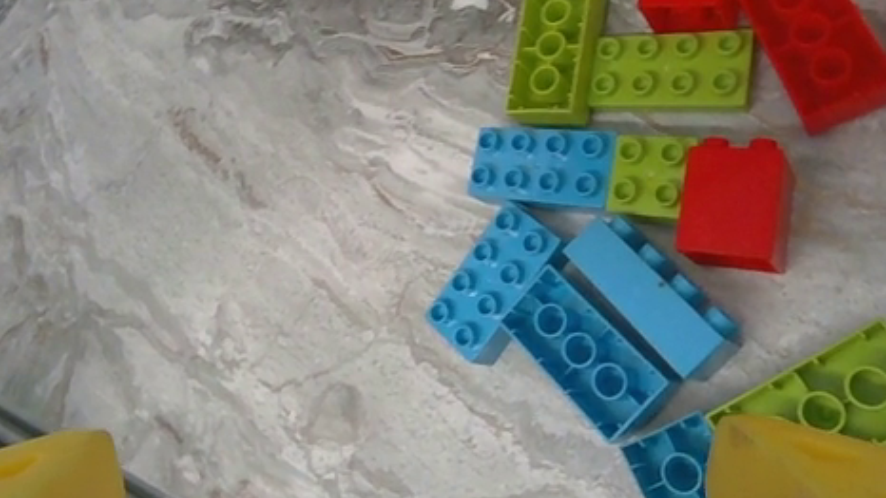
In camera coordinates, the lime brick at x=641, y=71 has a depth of 31 cm.
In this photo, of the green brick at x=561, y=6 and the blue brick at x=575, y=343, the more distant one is the green brick.
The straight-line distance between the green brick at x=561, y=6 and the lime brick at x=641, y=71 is 5 cm.
